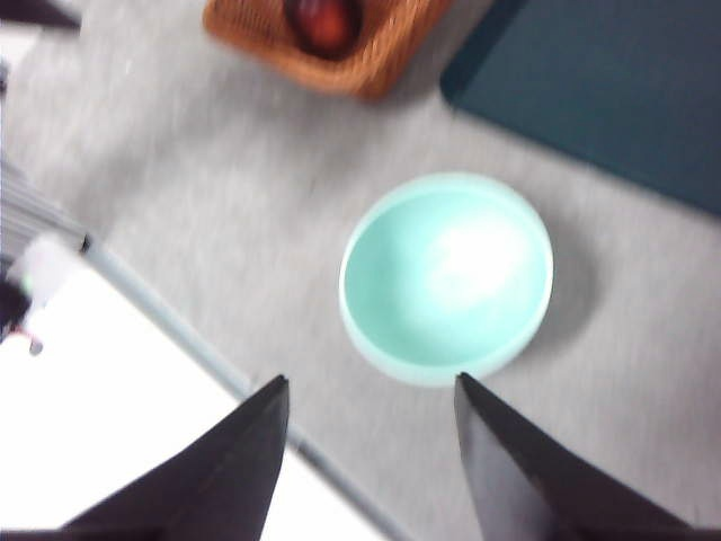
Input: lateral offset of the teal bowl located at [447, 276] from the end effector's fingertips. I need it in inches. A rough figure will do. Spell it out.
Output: two inches right
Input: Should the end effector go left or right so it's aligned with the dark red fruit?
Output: left
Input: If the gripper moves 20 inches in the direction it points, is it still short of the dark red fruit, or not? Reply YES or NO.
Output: NO
